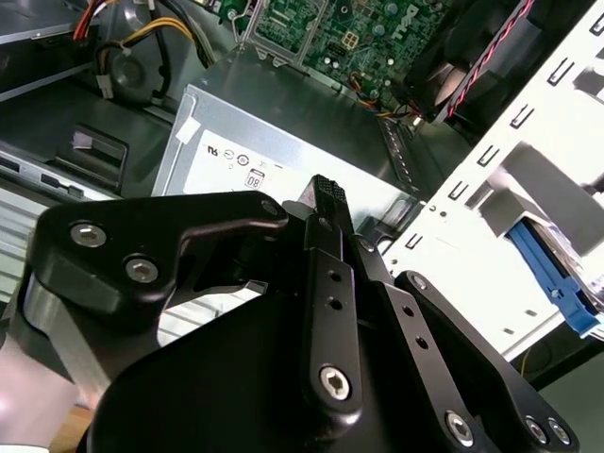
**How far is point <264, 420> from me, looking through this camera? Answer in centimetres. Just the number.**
6.1

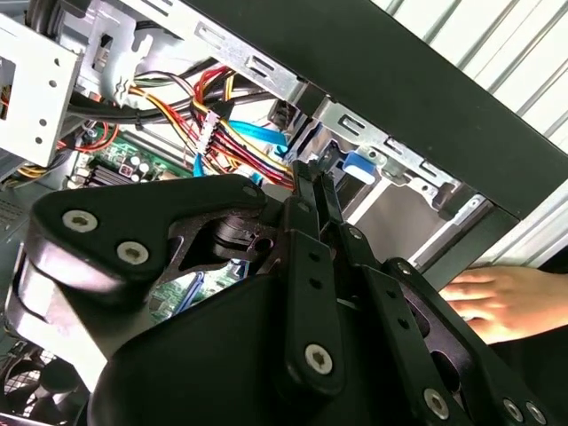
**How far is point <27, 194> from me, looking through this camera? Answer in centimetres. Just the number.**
33.5

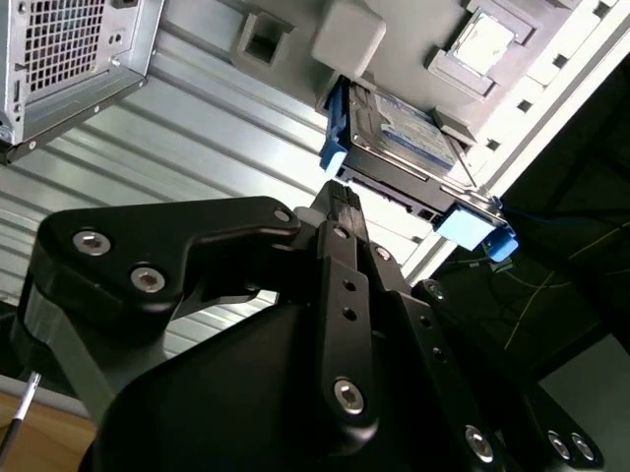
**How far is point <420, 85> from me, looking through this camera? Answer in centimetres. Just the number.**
31.4

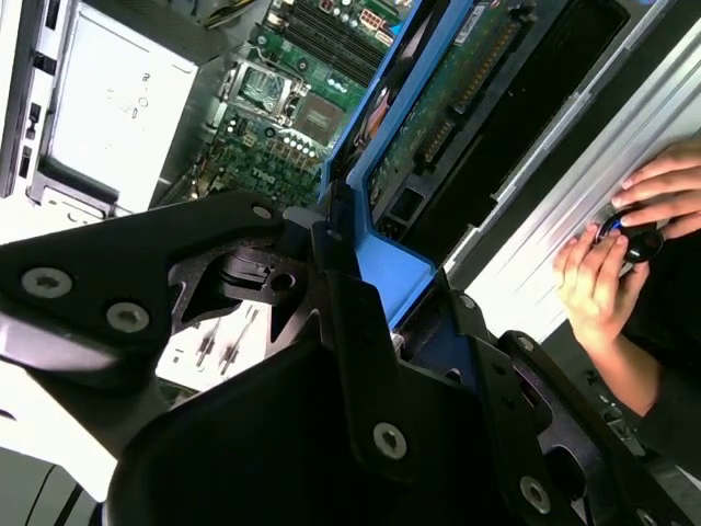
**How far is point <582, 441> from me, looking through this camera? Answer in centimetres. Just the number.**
9.7

